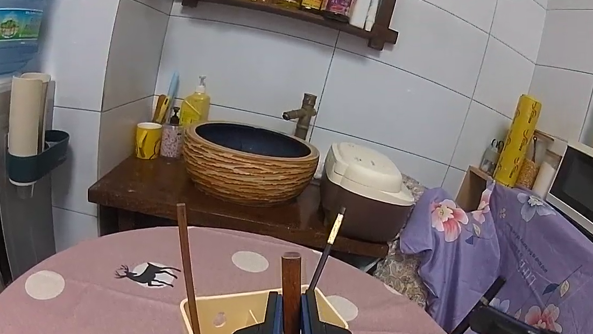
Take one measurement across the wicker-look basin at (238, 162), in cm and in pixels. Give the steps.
Actual size ≈ 34.1 cm
Edge pixels: (183, 151), (311, 178)
Apparent size = √((311 − 183)² + (178 − 151)²) = 131 px
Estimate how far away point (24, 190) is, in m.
0.567
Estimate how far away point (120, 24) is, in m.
0.631
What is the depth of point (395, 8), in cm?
96.8
